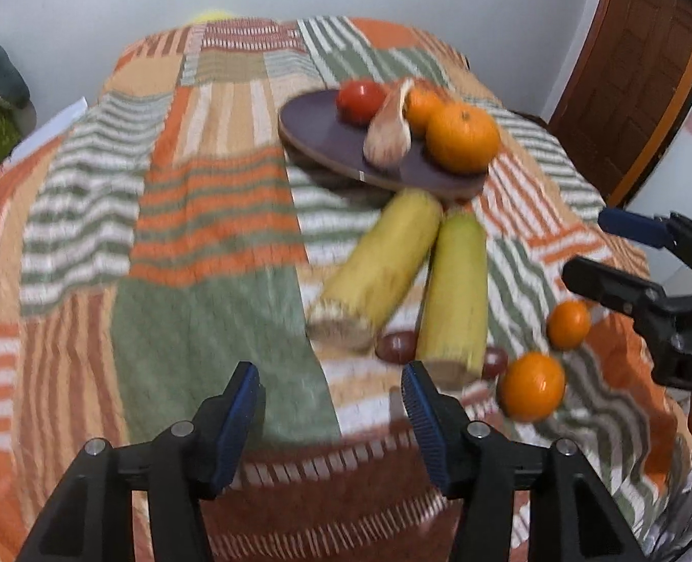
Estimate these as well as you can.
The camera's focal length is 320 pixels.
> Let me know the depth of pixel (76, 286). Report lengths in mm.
147 mm
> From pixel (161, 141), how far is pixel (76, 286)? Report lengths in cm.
14.9 cm
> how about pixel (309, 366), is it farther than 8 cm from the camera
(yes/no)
Yes
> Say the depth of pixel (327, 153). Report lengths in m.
0.226 m
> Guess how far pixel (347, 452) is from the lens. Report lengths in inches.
4.9 in
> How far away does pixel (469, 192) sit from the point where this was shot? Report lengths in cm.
22.6 cm
